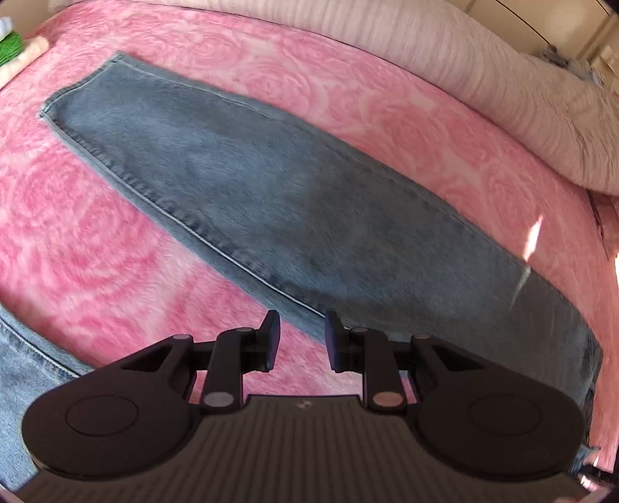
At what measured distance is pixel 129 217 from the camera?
198mm

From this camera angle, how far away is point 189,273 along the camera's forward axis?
19.4 centimetres

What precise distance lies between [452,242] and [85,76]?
1.634 feet

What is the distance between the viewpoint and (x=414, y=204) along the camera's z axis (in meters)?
0.276

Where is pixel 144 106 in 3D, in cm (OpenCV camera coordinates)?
(-17.1, -15.3, 24.6)

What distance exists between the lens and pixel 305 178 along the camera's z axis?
0.253m

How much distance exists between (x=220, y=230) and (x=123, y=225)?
0.080 meters

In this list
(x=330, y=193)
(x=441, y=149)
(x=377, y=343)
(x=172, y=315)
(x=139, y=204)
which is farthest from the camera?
(x=441, y=149)

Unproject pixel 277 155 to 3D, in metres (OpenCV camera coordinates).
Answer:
(-0.026, -0.088, 0.257)

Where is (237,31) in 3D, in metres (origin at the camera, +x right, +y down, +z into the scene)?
(-0.105, -0.337, 0.343)

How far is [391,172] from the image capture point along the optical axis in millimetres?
286

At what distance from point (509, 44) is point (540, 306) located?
766 mm

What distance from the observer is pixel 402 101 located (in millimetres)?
351

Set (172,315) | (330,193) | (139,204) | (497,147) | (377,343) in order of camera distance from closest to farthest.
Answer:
(377,343), (172,315), (139,204), (330,193), (497,147)

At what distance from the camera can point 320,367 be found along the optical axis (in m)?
0.190

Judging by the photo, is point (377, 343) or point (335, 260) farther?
point (335, 260)

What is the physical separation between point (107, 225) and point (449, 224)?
32.1 cm

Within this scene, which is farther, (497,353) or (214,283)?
(497,353)

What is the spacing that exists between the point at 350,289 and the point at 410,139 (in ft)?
0.717

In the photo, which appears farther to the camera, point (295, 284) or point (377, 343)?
point (295, 284)

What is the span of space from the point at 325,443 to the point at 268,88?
1.116ft

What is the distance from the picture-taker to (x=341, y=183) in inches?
10.28

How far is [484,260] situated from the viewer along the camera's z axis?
10.78 inches
